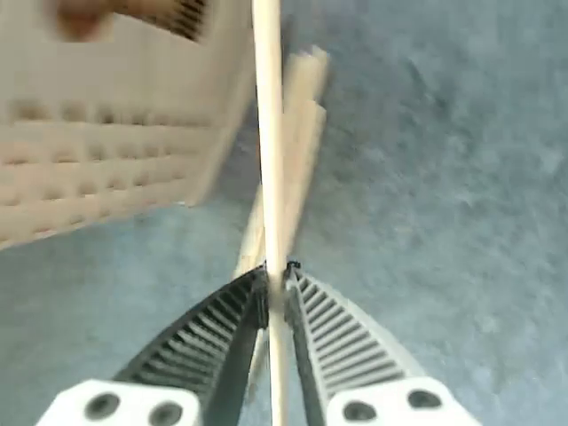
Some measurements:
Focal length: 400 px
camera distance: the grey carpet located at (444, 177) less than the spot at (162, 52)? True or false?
false
